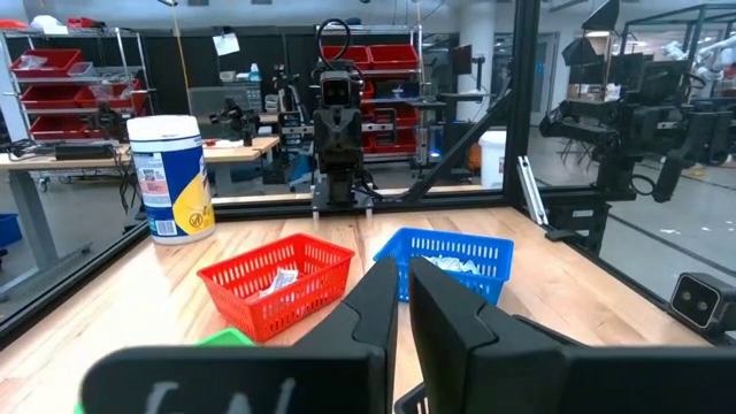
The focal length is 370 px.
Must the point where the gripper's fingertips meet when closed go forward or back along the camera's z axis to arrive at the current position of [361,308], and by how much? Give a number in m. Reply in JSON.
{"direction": "back", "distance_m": 0.038}

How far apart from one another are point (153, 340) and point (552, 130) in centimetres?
101.4

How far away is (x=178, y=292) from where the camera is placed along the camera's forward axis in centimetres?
47.7

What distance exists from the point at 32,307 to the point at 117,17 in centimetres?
382.0

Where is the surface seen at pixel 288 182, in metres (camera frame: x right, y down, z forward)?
(-0.567, -0.192, 2.547)

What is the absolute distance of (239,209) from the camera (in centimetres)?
74.9

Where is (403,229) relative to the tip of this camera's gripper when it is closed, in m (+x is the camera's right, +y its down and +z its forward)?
(0.034, 0.008, 0.412)

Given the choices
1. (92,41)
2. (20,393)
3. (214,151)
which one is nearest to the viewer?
(20,393)

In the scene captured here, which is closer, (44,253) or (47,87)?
(44,253)

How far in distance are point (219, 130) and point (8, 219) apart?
138.0 cm

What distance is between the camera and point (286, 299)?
15.31 inches

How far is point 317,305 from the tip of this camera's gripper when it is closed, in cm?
34.4

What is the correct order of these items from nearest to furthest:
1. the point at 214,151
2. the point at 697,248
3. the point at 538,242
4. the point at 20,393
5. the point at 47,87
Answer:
the point at 20,393 → the point at 538,242 → the point at 214,151 → the point at 697,248 → the point at 47,87

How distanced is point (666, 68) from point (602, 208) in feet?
0.988

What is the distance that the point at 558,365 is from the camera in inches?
1.45

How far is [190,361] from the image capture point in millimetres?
35

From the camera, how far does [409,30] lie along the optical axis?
3.558 m

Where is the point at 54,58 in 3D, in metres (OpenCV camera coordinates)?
(-2.510, -1.208, 2.922)

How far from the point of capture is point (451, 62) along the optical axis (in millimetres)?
3424

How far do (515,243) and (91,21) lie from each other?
4.022 metres

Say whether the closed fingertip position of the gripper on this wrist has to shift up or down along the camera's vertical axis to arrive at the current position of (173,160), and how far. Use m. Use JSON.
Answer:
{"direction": "up", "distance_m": 0.098}

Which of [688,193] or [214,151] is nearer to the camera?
[214,151]

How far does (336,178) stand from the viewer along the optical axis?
2.439 ft

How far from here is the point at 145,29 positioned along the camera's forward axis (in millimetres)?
3277

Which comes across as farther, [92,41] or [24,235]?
[92,41]

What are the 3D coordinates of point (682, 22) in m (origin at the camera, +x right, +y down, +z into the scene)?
(2.433, -1.469, 2.882)

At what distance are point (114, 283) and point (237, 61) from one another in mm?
3336
